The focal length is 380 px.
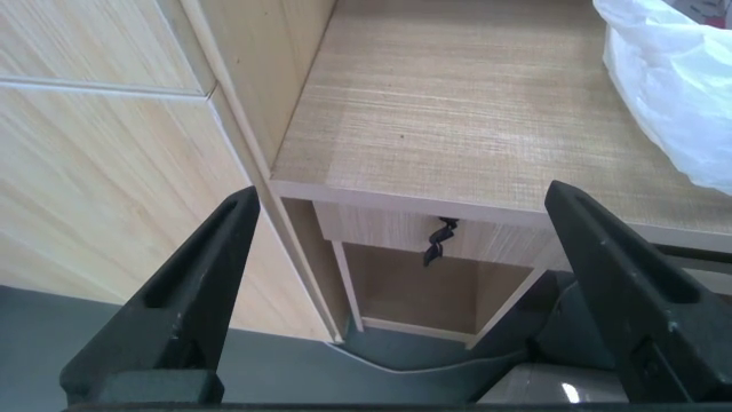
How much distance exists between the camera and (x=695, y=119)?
9.93 inches

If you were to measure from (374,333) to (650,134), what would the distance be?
76.0 centimetres

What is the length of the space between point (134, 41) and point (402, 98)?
0.244 metres

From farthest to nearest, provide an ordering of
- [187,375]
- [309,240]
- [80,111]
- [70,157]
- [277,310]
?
[277,310]
[309,240]
[70,157]
[80,111]
[187,375]

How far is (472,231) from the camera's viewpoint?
0.380 m

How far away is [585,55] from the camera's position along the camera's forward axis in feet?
1.344

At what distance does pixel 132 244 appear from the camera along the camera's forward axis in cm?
48.7

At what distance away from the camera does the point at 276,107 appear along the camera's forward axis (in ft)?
1.109

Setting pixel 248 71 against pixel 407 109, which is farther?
pixel 407 109

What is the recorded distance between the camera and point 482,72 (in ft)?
1.315

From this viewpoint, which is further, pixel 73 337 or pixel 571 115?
pixel 73 337

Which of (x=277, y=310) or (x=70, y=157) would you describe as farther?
(x=277, y=310)

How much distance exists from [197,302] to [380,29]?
0.435 metres

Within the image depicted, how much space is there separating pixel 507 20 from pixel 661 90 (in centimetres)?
23.7

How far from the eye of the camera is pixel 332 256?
0.615 m

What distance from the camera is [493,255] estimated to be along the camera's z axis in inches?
16.76

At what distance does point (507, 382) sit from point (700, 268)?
0.564 metres

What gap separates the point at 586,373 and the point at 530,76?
2.470 ft

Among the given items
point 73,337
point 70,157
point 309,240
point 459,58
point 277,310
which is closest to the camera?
point 70,157

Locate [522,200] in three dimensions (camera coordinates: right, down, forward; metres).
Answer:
(0.136, -0.009, 0.321)

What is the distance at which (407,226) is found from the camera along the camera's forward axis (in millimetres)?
389

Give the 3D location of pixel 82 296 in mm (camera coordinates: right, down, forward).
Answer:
(-625, 190, 821)

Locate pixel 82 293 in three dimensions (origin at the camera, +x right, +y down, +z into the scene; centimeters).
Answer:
(-59.6, 17.4, 78.3)
